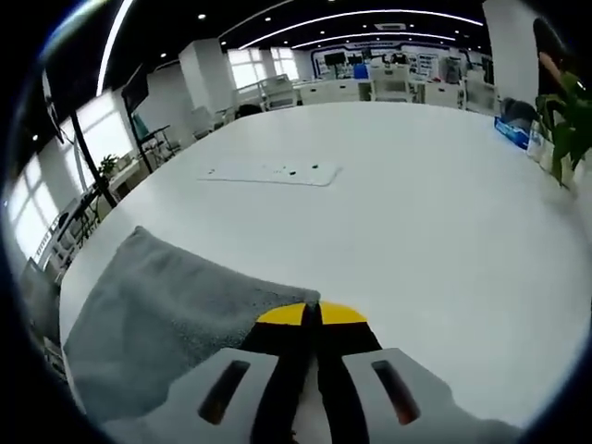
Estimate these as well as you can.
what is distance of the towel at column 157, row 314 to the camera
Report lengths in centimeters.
Roughly 11.9 centimeters.
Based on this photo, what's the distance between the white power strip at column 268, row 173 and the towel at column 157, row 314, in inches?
Roughly 9.6 inches.
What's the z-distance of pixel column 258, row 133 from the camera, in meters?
Roughly 0.518 meters.
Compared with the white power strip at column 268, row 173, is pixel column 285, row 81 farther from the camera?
Yes.
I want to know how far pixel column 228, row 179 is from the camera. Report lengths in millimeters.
Roughly 312 millimeters.
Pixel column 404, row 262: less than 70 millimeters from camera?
No.
